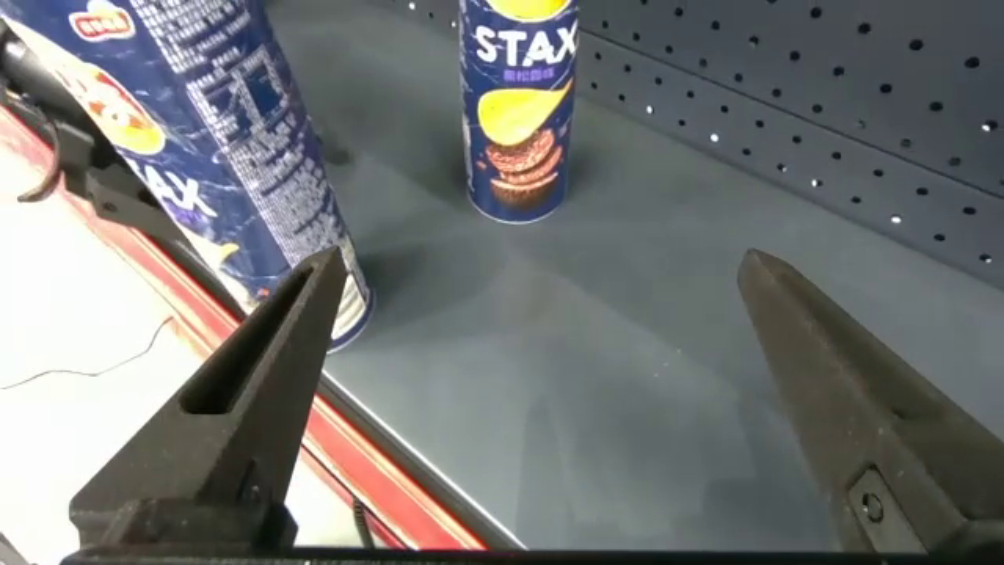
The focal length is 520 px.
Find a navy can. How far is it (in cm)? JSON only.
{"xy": [518, 32], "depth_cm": 21.6}
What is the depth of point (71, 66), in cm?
13.2
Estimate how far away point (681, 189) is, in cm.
34.0
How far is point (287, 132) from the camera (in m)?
0.169
